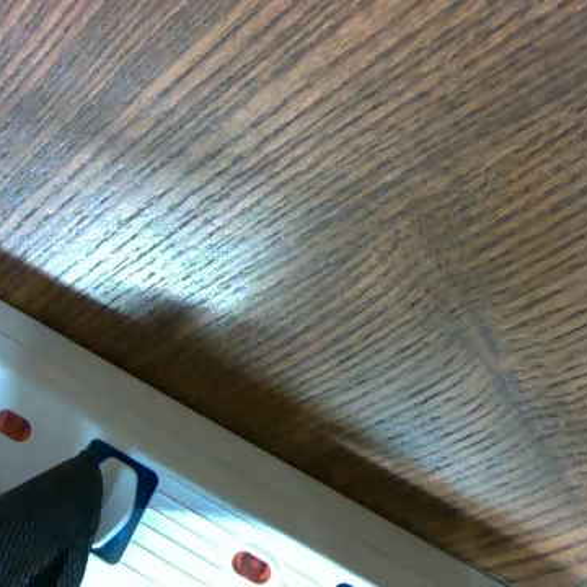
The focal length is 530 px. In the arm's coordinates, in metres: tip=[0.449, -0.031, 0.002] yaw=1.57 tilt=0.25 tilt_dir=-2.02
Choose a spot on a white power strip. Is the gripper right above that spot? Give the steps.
White power strip: at (237, 504)
Going straight down, the gripper lands at: (372, 440)
Gap right in the image ≈ -0.022 m
Gap up in the image ≈ -0.006 m
Image right, in the arm's axes = (cos(yaw), sin(yaw)) = (cos(1.57), sin(1.57)) = (0.001, 1.000)
Image up, in the arm's axes = (-sin(yaw), cos(yaw)) = (-1.000, 0.001)
Move = gap right * image right + gap up * image up = -0.022 * (0.001, 1.000) + (-0.006) * (-1.000, 0.001) = (0.006, -0.022) m
Target = tip + move = (0.449, -0.031) + (0.006, -0.022) = (0.455, -0.053) m
Distance to move = sqrt(0.006^2 + (-0.022)^2) = 0.023 m
Lined up (within 0.02 m)? 0.023 >= 0.02, so no
